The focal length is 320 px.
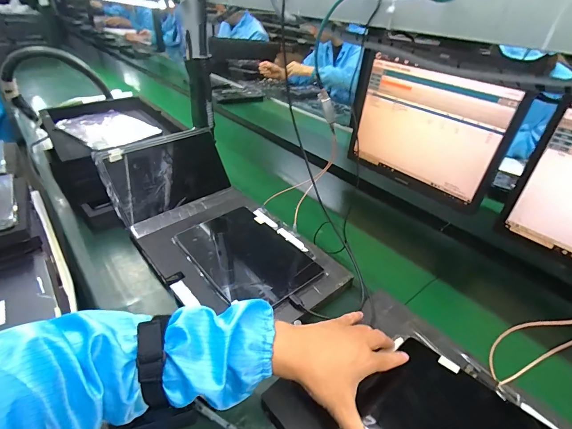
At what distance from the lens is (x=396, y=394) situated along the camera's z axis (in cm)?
40.4

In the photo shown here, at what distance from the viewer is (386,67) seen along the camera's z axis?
731 millimetres

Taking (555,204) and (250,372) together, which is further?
(555,204)

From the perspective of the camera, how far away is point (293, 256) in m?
0.58

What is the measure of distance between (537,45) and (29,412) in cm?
54.2

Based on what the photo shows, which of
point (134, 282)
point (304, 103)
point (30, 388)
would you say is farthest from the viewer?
point (304, 103)

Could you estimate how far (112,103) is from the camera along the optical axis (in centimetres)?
91.3

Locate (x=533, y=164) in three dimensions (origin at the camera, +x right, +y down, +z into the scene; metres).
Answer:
(0.446, -0.090, 0.568)

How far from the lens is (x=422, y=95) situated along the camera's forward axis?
71.1 cm

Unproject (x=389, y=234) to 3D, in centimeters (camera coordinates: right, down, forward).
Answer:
(26.6, 5.1, 81.3)

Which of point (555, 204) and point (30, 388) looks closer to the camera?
point (30, 388)

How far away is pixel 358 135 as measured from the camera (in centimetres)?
84.6

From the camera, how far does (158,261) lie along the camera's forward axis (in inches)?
22.26

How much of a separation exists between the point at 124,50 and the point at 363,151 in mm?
1997

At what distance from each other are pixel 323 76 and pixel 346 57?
0.15 metres

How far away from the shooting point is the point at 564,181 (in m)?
0.56

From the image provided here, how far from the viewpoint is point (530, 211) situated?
610 mm

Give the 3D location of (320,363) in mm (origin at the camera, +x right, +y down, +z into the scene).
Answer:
(36, 158, 334)

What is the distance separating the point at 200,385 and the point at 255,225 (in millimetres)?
370

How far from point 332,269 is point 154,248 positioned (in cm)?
33.3

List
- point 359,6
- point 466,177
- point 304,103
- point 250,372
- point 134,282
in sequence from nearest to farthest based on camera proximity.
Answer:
point 250,372, point 359,6, point 134,282, point 466,177, point 304,103

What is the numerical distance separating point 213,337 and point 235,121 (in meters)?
0.97

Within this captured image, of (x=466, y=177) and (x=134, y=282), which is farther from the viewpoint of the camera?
(x=466, y=177)
